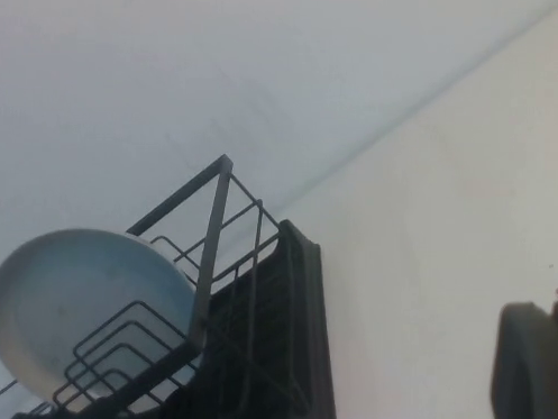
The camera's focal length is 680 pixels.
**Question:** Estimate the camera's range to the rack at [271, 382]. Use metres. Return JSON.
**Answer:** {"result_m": 0.415}

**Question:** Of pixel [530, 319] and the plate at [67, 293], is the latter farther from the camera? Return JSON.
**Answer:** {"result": true}

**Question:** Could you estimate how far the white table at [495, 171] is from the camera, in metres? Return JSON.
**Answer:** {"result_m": 0.538}

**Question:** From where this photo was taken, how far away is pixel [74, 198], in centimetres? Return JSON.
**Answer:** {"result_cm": 74.6}

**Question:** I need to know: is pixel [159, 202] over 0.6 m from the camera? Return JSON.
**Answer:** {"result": true}

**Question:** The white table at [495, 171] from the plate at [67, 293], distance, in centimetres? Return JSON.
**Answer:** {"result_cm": 37.3}

